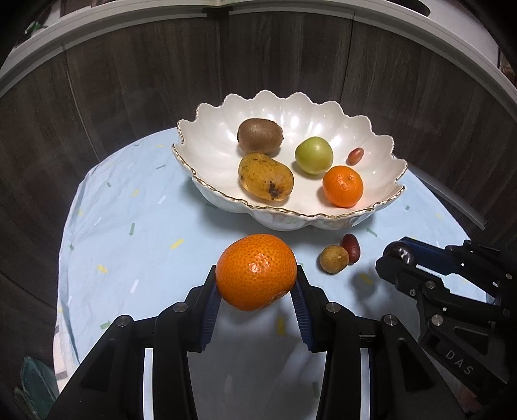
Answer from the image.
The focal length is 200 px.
Question: Let me know the depth of the white scalloped bowl.
Answer: About 248 mm.

Question: Would a ruler show the orange at pixel 255,270 as wider than 86 mm?
Answer: Nope.

Question: Between the orange at pixel 255,270 and the light blue cloth, which is at greater depth?
Answer: The light blue cloth.

Question: How far do you reckon the light blue cloth at pixel 255,369 is from the white scalloped bowl at pixel 209,152?
Answer: About 248 mm.

